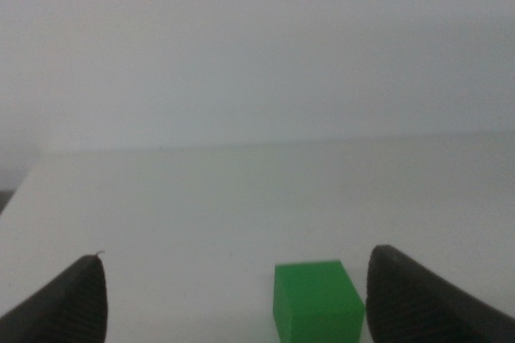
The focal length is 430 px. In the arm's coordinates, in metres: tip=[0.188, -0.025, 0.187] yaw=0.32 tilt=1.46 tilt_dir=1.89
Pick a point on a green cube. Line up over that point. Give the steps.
Green cube: at (319, 306)
Spot straight below the gripper: below the image
Error right in the image ≈ 0.058 m
Error up in the image ≈ 0.110 m
Image right, in the arm's axes = (cos(yaw), sin(yaw)) = (cos(0.32), sin(0.32)) = (0.949, 0.315)
Image up, in the arm's axes = (-sin(yaw), cos(yaw)) = (-0.315, 0.949)
Move = error right · image right + error up · image up = 0.058 · (0.949, 0.315) + 0.110 · (-0.315, 0.949) = (0.020, 0.123) m
Target = tip + move = (0.188, -0.025) + (0.020, 0.123) = (0.208, 0.098) m
Distance to move = √(0.020² + 0.123²) = 0.125 m
Lined up already (within 0.02 m)? 0.125 ≥ 0.02, so no
